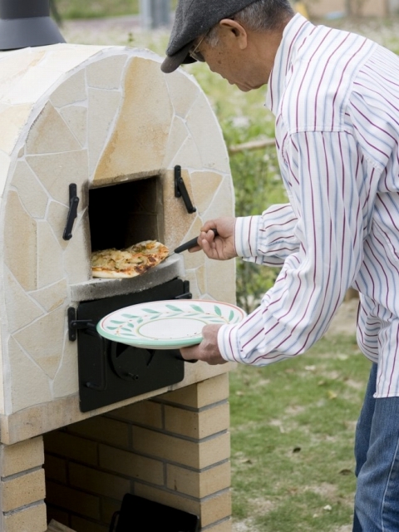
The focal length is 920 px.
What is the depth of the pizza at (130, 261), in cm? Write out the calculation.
Edges: (91, 269), (169, 252)
Actual size ~ 26.3 cm
Size in pixels = sqrt((169 - 91)**2 + (269 - 252)**2) = 80 px
Distance = focal length * actual size / size in pixels = 920 * 26.3 / 80 = 302.4 cm
